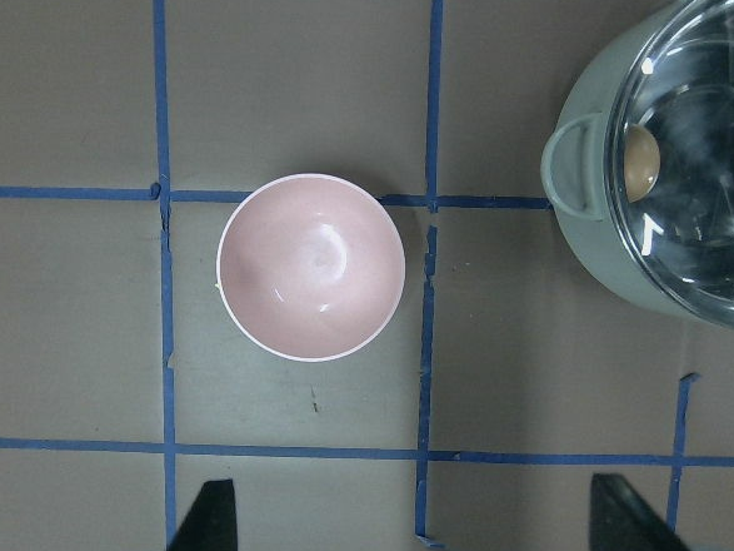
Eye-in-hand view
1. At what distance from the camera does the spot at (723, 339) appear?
52.3 centimeters
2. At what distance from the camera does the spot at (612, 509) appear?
13.3 centimeters
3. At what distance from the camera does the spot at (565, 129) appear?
39.3 centimeters
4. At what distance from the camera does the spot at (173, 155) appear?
50.8 centimeters
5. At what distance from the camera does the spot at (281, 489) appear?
54.4 centimeters
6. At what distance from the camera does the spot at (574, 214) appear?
40.9 centimeters
